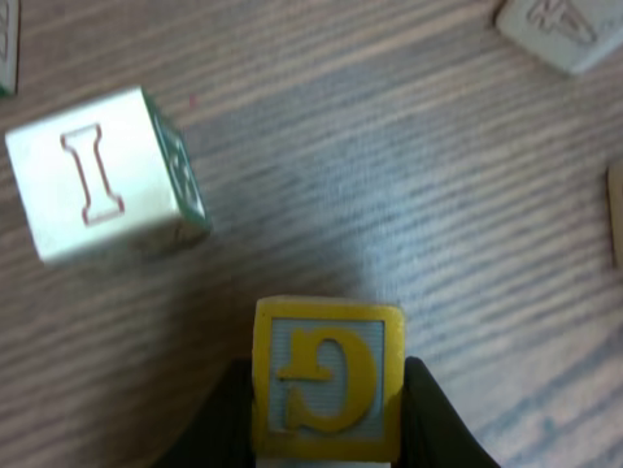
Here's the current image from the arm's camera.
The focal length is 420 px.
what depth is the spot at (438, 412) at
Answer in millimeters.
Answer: 69 millimeters
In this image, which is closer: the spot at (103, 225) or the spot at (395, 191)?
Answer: The spot at (103, 225)
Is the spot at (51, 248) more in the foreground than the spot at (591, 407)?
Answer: Yes
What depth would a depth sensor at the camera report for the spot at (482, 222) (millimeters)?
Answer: 116 millimeters
